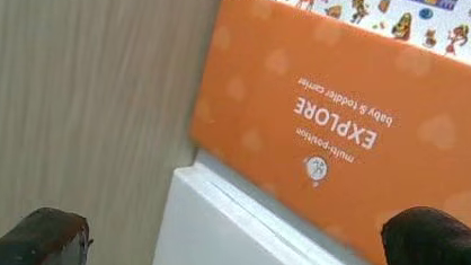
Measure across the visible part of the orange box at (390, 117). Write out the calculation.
Physical size ≈ 12.2 cm
Edges: (349, 244), (414, 46)
Size in pixels = √((414 − 349)² + (244 − 46)²) = 208 px
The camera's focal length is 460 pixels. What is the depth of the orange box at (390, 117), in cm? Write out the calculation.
Depth = focal length × physical size / size in pixels = 460 × 12.2 / 208 = 27.0 cm
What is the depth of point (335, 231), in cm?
29.9
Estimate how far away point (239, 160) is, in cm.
35.1
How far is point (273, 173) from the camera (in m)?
0.329
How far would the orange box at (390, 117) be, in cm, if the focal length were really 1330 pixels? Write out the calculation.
Depth = focal length × physical size / size in pixels = 1330 × 12.2 / 208 = 78.0 cm
